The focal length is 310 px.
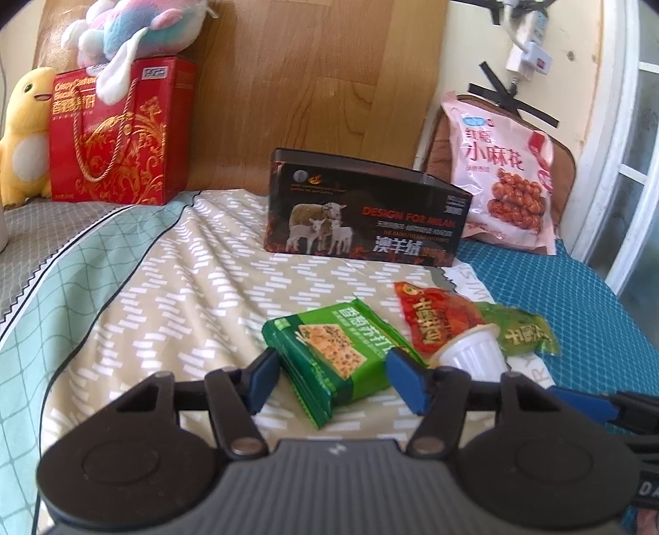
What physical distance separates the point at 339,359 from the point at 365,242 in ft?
0.547

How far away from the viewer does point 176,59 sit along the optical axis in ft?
0.831

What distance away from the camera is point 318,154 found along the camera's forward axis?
0.337m

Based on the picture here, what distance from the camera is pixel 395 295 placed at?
247 mm

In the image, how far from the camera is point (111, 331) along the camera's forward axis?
0.152 meters

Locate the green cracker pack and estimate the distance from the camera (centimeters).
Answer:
[330, 362], 13.9 centimeters

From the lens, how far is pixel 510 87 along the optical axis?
0.402 m

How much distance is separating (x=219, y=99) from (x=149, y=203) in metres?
0.186

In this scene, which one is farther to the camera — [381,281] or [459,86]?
[459,86]

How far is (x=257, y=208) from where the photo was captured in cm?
37.4

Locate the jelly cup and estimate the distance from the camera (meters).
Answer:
(474, 354), 0.156 meters

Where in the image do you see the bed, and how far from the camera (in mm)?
[165,296], 188 mm

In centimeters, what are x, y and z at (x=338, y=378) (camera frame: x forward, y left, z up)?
(13.3, -0.1, -4.3)

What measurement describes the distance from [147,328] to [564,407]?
8.11 inches

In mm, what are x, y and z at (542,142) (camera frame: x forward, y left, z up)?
(421, -372, 255)

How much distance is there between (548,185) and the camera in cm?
38.8

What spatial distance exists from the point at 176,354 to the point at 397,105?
1.443ft

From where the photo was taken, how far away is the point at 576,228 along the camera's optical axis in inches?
21.39

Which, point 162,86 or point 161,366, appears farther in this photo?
point 162,86

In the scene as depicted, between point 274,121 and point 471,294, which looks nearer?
point 471,294
